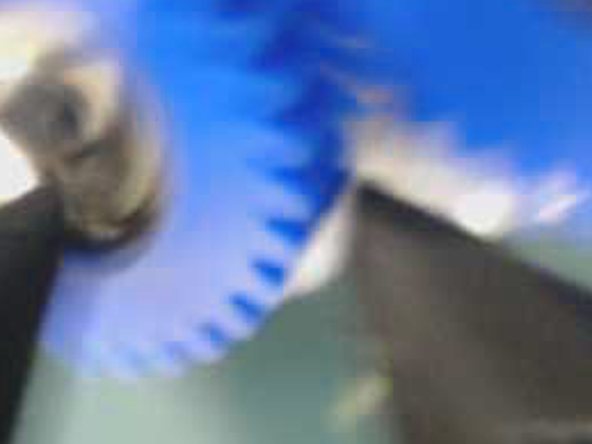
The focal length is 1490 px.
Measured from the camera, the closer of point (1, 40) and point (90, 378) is point (1, 40).
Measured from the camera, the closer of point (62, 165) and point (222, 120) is point (222, 120).
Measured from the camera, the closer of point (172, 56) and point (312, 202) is point (172, 56).
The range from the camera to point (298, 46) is 14.6 cm.
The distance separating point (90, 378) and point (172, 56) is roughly 13.5 cm.
